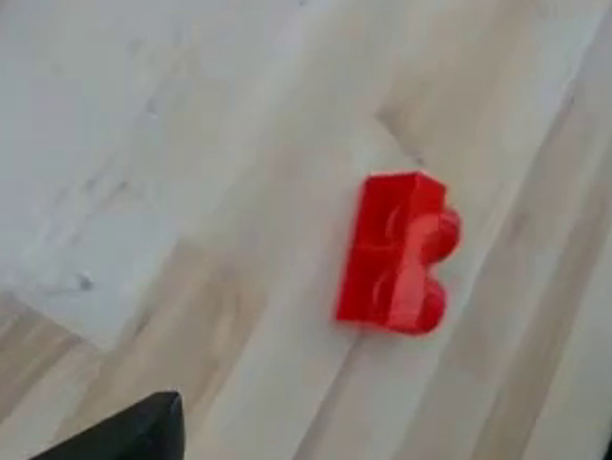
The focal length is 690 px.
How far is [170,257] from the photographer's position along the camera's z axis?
0.25 metres

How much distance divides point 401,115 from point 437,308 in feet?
0.29

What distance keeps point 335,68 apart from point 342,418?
145 millimetres

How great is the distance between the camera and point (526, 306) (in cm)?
34.2

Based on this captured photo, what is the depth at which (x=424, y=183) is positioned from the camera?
271 mm

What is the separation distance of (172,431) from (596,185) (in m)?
0.33

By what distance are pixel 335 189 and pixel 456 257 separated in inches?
2.87

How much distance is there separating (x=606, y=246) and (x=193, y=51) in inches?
9.93

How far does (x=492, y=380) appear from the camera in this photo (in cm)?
32.8

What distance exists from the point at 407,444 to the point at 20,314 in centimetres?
17.2

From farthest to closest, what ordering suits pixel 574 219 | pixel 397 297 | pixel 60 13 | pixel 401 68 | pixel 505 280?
pixel 574 219
pixel 505 280
pixel 401 68
pixel 397 297
pixel 60 13

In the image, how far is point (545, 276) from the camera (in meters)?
0.35

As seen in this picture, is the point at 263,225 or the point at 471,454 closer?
the point at 263,225

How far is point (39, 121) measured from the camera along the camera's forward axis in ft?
0.75

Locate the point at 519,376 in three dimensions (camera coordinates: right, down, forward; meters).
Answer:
(0.109, 0.074, 0.338)

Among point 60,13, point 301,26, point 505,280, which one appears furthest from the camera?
point 505,280

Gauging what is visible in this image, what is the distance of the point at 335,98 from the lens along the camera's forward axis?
0.29 metres

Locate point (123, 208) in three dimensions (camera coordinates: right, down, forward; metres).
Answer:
(-0.062, -0.007, 0.242)

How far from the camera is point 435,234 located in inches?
10.83

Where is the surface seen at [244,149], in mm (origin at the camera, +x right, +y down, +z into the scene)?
(-23, -30, 267)

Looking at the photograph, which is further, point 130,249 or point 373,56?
point 373,56

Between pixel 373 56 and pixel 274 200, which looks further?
pixel 373 56

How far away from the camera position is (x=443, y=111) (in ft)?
1.05
